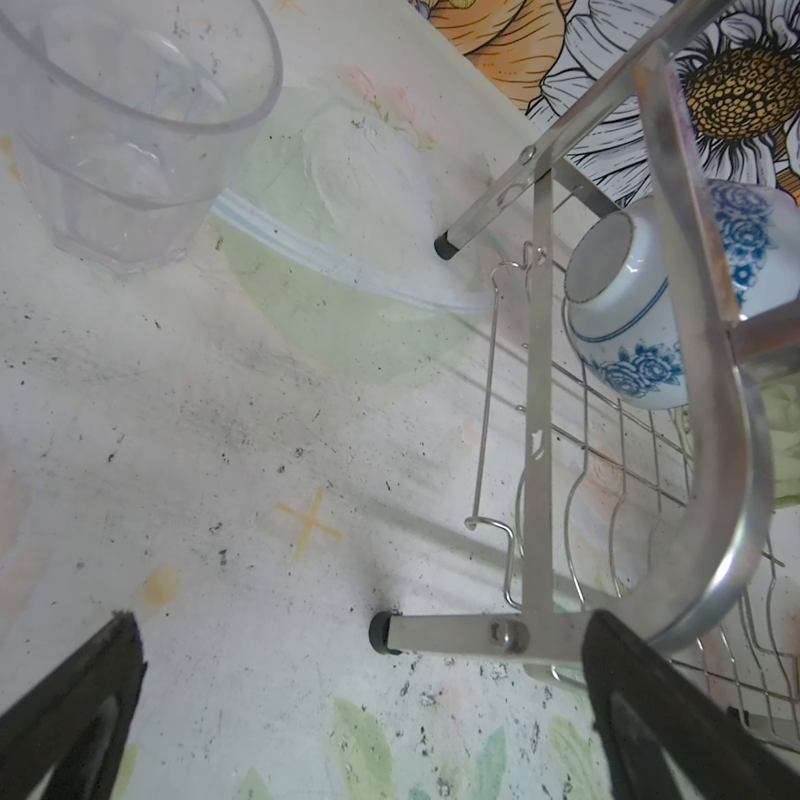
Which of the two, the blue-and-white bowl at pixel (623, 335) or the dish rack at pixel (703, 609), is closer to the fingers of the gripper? The dish rack.
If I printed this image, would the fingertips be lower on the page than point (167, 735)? No.
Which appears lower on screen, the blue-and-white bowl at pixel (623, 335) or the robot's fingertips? The robot's fingertips.
